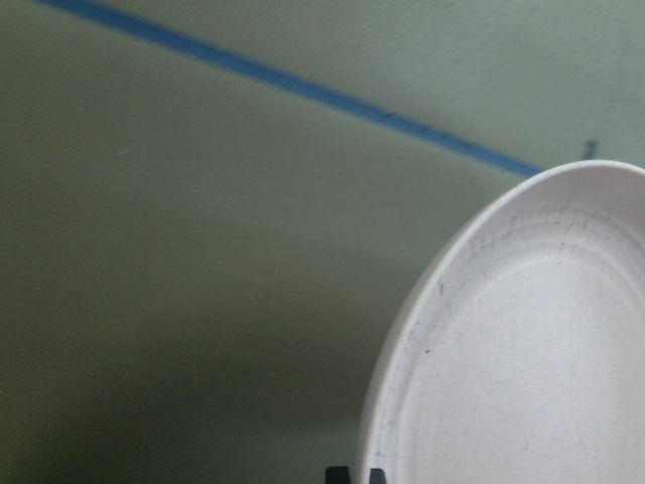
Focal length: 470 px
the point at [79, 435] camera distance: 26.2 cm
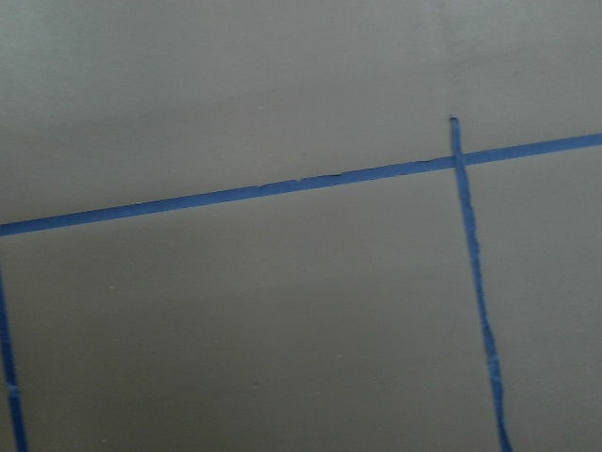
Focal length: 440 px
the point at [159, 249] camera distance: 36.8 cm
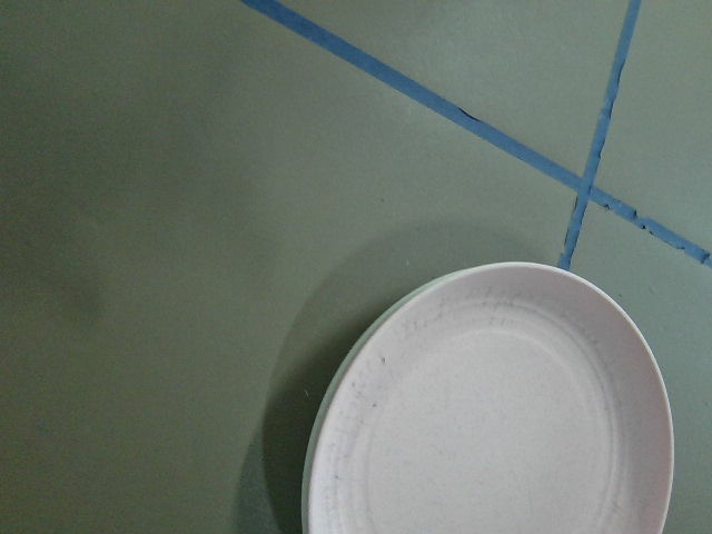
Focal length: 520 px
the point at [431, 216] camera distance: 30.3 cm
